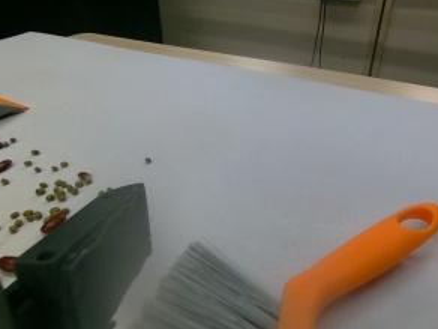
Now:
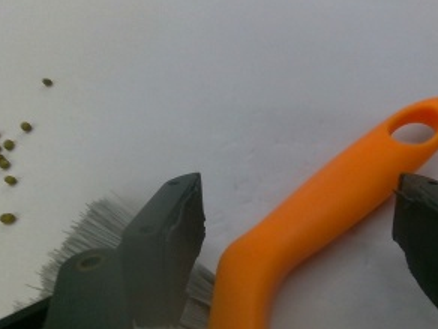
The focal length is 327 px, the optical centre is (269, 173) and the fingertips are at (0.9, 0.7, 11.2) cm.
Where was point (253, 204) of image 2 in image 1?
[299, 261]
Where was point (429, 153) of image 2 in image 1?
[426, 238]
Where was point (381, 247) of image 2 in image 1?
[391, 299]
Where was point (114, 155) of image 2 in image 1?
[200, 215]
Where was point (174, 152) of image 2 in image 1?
[242, 219]
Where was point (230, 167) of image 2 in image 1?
[282, 235]
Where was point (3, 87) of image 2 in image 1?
[116, 160]
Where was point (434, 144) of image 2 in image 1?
[426, 232]
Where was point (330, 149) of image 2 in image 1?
[353, 230]
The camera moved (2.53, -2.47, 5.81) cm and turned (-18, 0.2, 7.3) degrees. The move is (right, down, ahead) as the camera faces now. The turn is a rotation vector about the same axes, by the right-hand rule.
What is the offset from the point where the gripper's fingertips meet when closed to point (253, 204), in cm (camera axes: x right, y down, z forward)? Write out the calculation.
In image 1: (299, 261)
Lens distortion: small
Corrected for the turn = (299, 261) rotated by (18, -0.2, -7.3) degrees = (301, 152)
Shift in y = 152 - 204 = -52 px
Pixels from centre = 152 - 173 = -21 px
Depth = (focal length × move down - pixels from centre × move ahead) / shift = (327 × (-2.47) - (-21) × 5.81) / (-52) = (-807.69 - (-122.01)) / (-52) = -685.68 / (-52) = 13.2 cm
Right of the camera = (x - centre x) × depth / focal length = (253 - 269) × 13.2 / 327 = -0.6 cm
Down from the camera = (y - centre y) × depth / focal length = (204 - 173) × 13.2 / 327 = 1.3 cm
Offset = (right, down, depth) - fingertips = (-0.6, 1.3, 13.2) - (0.9, 0.7, 11.2) = (-1.5, 0.6, 2.0) cm
Between the fingers? no
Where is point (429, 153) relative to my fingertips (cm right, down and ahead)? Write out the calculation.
In image 1: (426, 238)
Lens distortion: small
Corrected for the turn = (426, 238) rotated by (18, -0.2, -7.3) degrees = (425, 114)
Shift in y = 114 - 153 = -39 px
Pixels from centre = 114 - 173 = -59 px
Depth = (focal length × move down - pixels from centre × move ahead) / shift = (327 × (-2.47) - (-59) × 5.81) / (-39) = (-807.69 - (-342.79)) / (-39) = -464.9 / (-39) = 11.9 cm
Right of the camera = (x - centre x) × depth / focal length = (429 - 269) × 11.9 / 327 = 5.8 cm
Down from the camera = (y - centre y) × depth / focal length = (153 - 173) × 11.9 / 327 = -0.7 cm
Offset = (right, down, depth) - fingertips = (5.8, -0.7, 11.9) - (0.9, 0.7, 11.2) = (4.9, -1.4, 0.7) cm
Between the fingers? maybe
